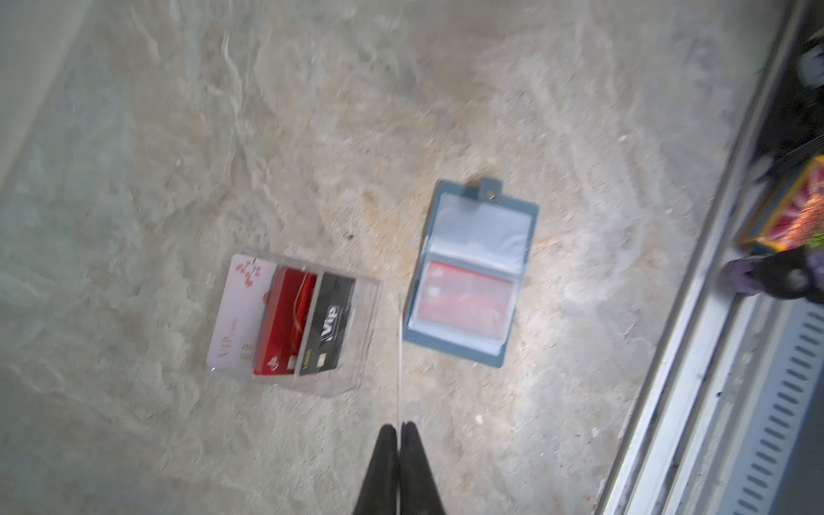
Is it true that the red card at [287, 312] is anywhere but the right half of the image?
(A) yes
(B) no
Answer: A
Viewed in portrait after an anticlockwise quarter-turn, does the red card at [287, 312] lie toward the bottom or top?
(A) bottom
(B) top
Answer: A
